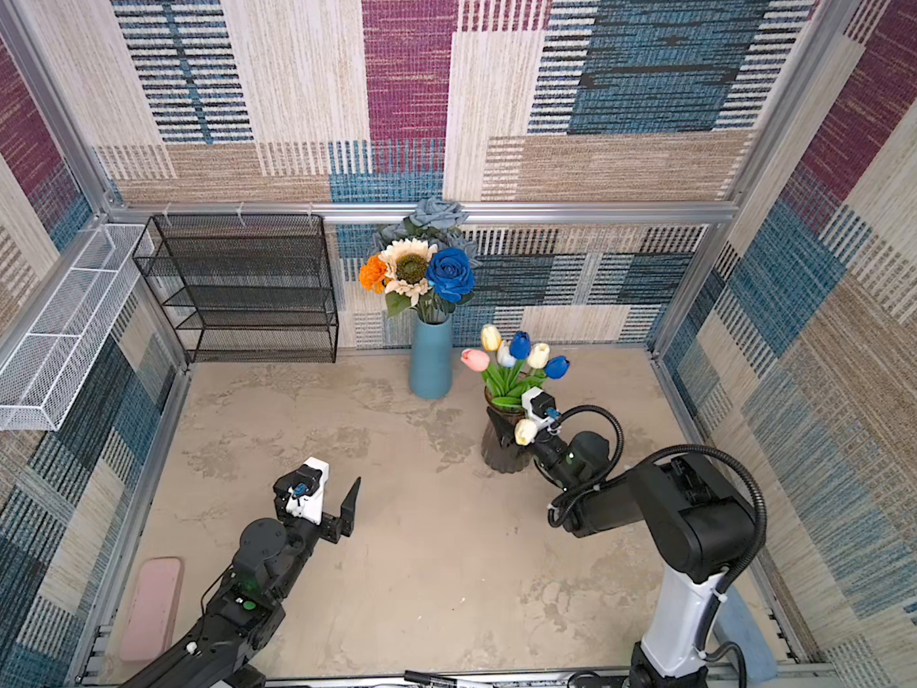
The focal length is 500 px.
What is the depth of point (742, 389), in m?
0.990
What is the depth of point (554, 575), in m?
0.885
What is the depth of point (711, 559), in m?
0.528
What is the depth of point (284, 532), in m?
0.616
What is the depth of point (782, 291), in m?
0.878
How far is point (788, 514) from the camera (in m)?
0.874
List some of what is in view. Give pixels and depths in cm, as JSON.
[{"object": "deep blue rose", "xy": [453, 272], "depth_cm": 70.6}, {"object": "cream sunflower", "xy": [407, 268], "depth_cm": 78.0}, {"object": "black wire mesh shelf", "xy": [245, 289], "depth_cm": 113.0}]
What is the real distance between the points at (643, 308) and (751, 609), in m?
0.682
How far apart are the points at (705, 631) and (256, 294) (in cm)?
102.9
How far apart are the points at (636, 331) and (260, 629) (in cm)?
110.4
